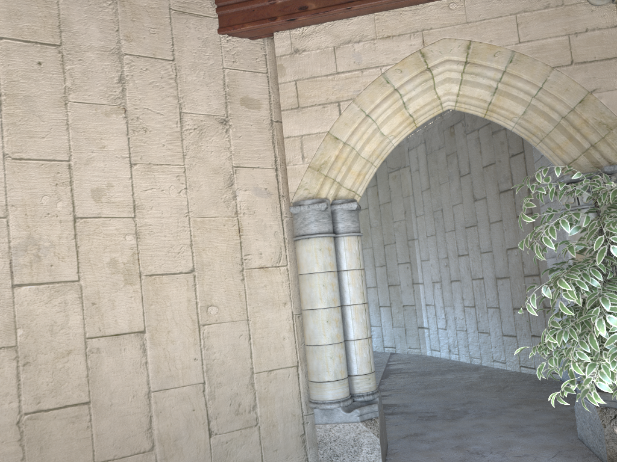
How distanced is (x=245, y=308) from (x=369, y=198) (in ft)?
19.7

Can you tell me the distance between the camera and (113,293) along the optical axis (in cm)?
305

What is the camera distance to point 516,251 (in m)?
6.03

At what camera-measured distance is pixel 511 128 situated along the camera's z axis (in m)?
3.51

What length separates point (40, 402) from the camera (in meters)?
2.81

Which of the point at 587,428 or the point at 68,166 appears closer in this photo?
the point at 68,166

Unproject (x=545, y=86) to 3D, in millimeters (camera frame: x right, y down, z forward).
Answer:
(1447, -1036, 3258)

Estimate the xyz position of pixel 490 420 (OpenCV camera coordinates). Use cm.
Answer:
(146, 132, 427)

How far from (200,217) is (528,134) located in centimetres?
217

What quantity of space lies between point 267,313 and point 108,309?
1.00 metres

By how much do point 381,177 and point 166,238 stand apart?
6069mm

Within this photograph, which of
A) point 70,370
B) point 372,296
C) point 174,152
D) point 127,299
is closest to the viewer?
point 70,370

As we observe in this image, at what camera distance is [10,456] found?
8.91 ft

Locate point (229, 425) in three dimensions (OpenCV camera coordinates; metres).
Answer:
(-0.49, 1.05, 3.32)

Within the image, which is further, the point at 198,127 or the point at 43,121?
the point at 198,127

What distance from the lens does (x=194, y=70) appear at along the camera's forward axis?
3.44 metres

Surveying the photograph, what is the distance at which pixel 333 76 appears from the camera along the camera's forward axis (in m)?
3.52

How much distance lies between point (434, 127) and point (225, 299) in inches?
200

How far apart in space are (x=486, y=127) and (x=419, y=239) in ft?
7.17

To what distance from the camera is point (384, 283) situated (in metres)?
8.91

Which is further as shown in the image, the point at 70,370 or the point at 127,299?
the point at 127,299

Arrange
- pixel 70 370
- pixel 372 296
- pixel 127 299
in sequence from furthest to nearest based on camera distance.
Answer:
1. pixel 372 296
2. pixel 127 299
3. pixel 70 370

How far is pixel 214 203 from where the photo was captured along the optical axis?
3417mm
